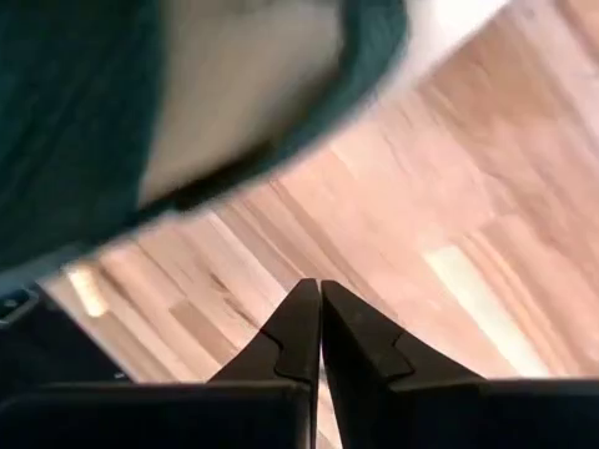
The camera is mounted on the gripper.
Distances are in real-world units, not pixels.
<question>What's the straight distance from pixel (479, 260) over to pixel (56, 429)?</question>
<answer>~167 mm</answer>
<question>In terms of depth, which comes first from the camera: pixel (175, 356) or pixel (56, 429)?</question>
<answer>Pixel (56, 429) is nearer the lens.</answer>
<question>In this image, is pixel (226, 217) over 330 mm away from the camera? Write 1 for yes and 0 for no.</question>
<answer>0</answer>
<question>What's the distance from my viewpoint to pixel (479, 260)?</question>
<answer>Pixel (479, 260) sits about 171 mm away.</answer>
